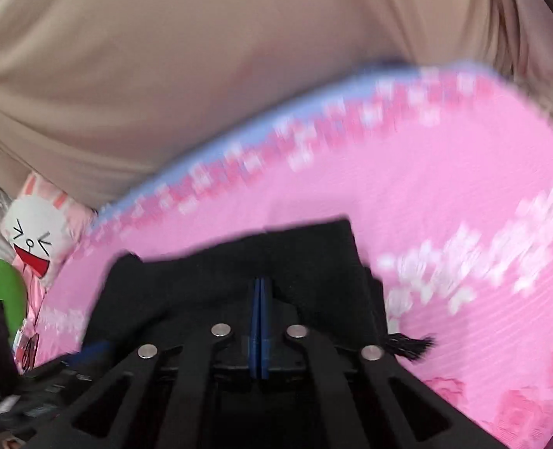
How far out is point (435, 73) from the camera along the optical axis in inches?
11.15

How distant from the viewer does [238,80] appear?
357mm

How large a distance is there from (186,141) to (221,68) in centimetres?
19.3

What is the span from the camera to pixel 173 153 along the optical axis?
501 millimetres

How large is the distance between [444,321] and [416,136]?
210 millimetres

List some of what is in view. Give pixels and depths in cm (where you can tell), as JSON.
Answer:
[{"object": "pants", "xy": [304, 256]}, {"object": "drawstring tassel", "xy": [408, 344], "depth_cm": 11.7}, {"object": "bunny cushion", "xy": [37, 236]}]

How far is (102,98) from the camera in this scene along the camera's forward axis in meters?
0.319

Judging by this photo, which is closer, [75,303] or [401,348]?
[401,348]

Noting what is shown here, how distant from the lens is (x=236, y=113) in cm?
42.5

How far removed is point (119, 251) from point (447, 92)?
2.116 feet

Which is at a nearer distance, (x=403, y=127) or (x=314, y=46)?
(x=403, y=127)

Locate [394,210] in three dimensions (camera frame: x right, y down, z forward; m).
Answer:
(0.101, -0.011, 0.188)

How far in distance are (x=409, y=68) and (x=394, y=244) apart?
375 millimetres

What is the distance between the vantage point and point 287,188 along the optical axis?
283 mm

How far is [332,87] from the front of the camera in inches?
15.60

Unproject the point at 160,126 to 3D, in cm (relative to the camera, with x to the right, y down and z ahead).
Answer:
(-23.3, -19.7, 41.5)

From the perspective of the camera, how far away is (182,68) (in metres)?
0.310
